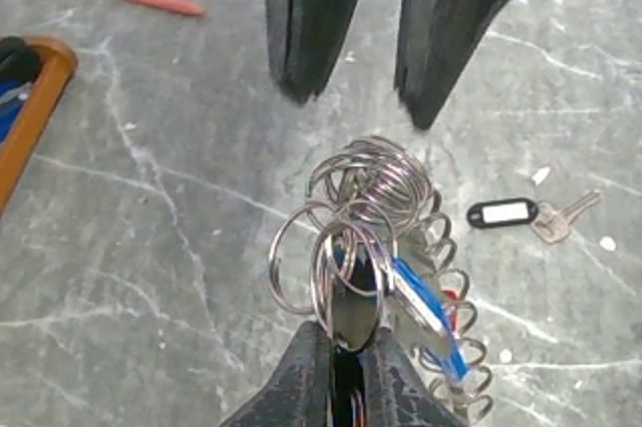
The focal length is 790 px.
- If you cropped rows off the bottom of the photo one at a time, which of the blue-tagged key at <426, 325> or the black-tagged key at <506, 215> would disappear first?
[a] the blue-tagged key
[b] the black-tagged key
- a
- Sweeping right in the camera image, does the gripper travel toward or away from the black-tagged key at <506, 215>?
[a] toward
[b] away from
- a
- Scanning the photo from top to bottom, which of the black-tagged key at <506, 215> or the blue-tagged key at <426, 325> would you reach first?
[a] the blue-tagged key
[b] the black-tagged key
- b
